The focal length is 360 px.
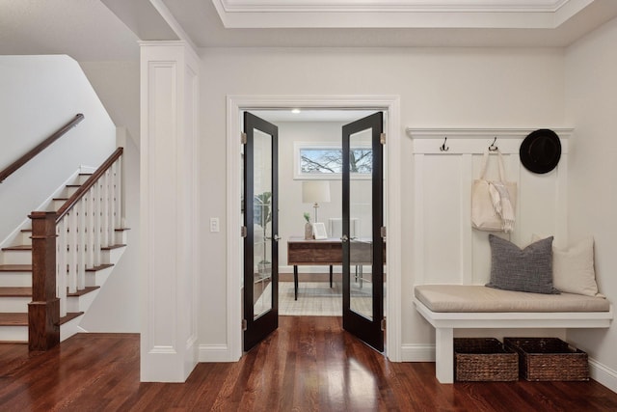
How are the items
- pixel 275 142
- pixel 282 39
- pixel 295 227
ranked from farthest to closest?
pixel 295 227 → pixel 275 142 → pixel 282 39

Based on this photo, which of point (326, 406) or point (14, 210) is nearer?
point (326, 406)

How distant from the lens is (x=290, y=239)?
16.1 ft

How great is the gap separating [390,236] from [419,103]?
110cm

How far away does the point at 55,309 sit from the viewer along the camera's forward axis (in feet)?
10.5

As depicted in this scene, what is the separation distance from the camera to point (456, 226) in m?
2.94

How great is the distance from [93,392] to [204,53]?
259cm

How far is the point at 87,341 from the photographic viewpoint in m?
3.34

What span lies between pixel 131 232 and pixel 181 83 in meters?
2.54

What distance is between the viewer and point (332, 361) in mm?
2906

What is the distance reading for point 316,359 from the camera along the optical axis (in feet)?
9.65

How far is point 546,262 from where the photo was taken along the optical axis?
267 cm

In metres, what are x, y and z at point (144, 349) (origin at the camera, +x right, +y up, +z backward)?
(-1.16, -1.01, -2.56)

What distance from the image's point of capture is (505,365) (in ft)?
8.47

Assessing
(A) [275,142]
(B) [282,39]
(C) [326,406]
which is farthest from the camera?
(A) [275,142]

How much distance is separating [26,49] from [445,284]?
4081 millimetres

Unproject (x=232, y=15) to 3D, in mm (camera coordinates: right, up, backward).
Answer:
(-537, 1348, -2588)

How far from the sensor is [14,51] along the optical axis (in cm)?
319

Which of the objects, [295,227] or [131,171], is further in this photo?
[295,227]

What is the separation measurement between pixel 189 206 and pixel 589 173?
2.97 metres

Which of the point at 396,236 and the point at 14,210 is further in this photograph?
the point at 14,210

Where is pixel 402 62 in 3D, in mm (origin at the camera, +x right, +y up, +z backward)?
(759, 1160, -2943)

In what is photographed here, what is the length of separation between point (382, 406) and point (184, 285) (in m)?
1.53
